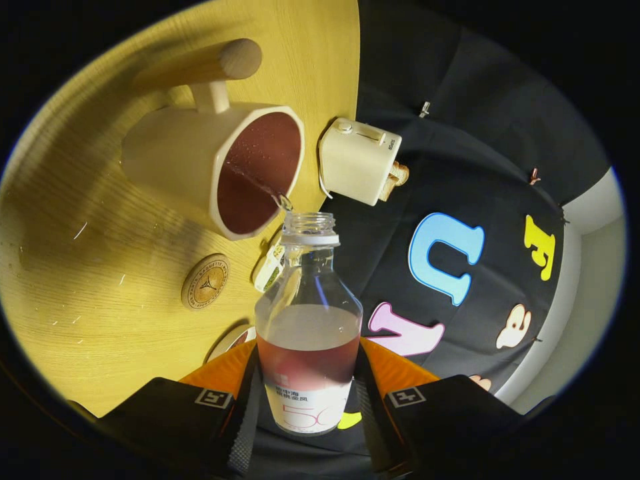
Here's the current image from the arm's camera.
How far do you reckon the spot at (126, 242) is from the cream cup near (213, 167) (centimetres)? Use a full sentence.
The segment joining the spot at (126, 242) and the cream cup near (213, 167) has a length of 14.0 centimetres.
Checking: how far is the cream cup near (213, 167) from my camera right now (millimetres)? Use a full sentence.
Relative to the camera, the cream cup near (213, 167) sits at a depth of 65 millimetres.
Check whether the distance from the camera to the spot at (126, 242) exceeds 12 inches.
No
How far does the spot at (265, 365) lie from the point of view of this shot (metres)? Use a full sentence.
Along the camera's viewing axis, the spot at (265, 365) is 0.102 metres out.
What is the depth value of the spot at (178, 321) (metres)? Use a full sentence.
The range from the camera to the spot at (178, 321) is 0.207 metres.
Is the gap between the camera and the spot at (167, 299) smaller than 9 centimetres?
No
